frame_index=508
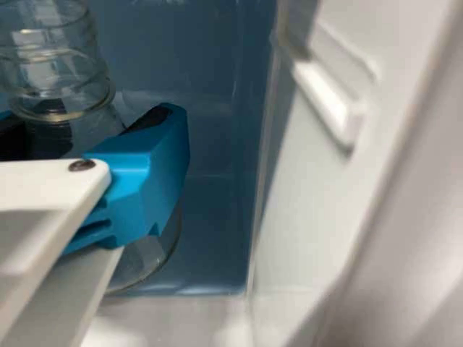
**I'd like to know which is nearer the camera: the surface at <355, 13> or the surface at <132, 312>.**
Pretty sure it's the surface at <355, 13>.

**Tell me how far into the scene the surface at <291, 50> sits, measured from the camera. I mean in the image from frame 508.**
It's 91 millimetres away.

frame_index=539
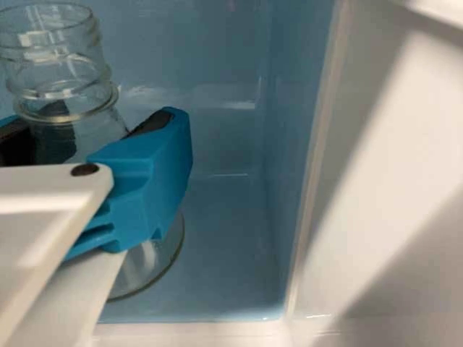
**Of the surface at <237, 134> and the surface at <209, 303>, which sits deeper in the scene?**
The more distant is the surface at <237, 134>.

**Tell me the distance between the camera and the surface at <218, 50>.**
It's about 200 millimetres away.

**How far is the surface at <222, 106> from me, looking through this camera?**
It's roughly 221 millimetres from the lens.

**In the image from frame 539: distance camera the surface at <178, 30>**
193 millimetres or so.

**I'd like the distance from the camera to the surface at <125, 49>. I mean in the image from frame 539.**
I'd estimate 199 millimetres.

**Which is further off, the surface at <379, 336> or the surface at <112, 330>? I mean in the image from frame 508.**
It would be the surface at <112, 330>.

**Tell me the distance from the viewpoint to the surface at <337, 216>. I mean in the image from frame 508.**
That's 64 millimetres.

